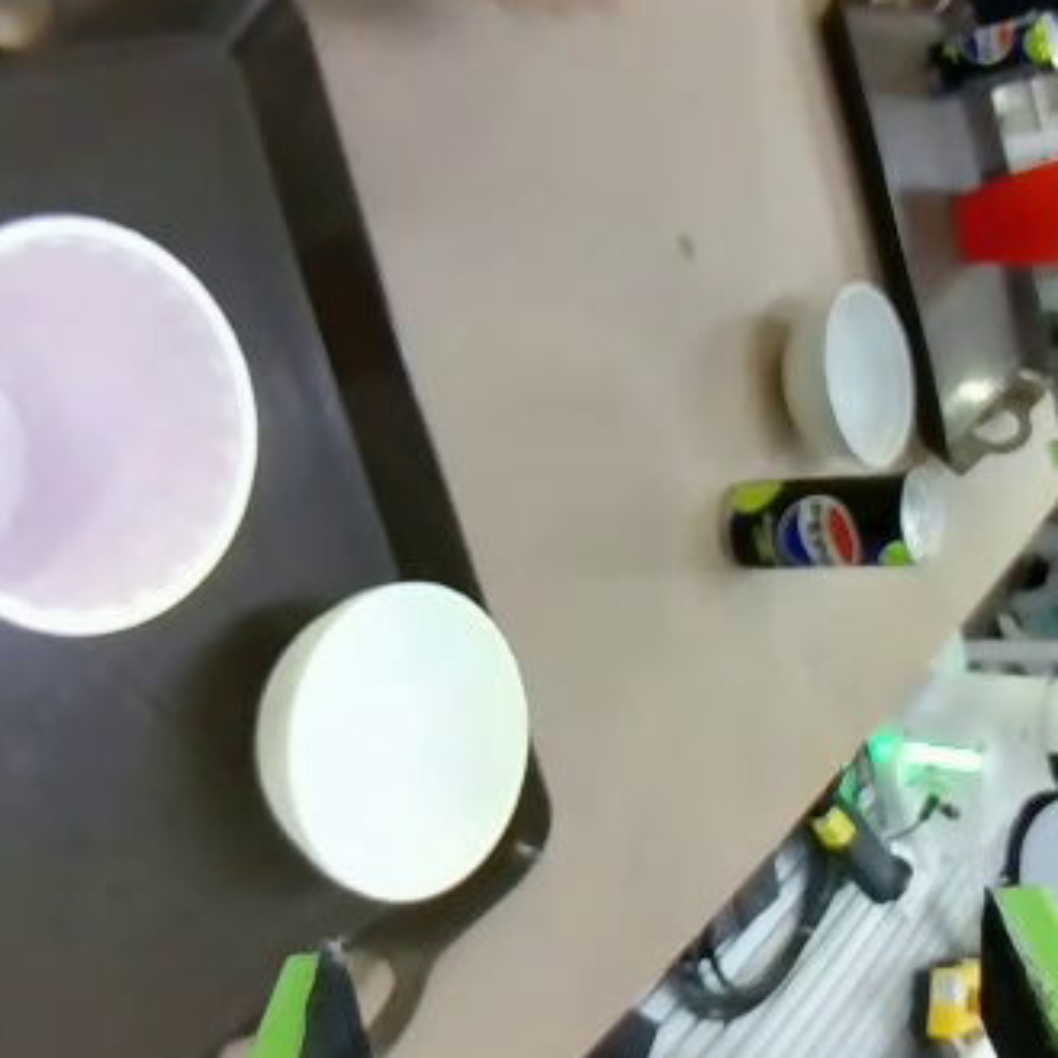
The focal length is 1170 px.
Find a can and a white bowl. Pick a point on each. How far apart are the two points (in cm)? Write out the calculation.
Can: pixel (860, 519), depth ≈ 59.5 cm
White bowl: pixel (397, 705), depth ≈ 39.5 cm
Offset in the image plane ≈ 21.0 cm
Depth offset = 59.5 − 39.5 = 20.0 cm
Total distance = √(offset in the image plane² + depth offset²) = √(21.0² + 20.0²) = 29.0 cm
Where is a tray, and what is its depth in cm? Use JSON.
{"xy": [36, 850], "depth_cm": 33.4}
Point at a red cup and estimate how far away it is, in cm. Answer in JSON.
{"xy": [1040, 213], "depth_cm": 88.4}
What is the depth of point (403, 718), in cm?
39.7
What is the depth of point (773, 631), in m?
0.69
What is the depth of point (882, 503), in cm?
58.9
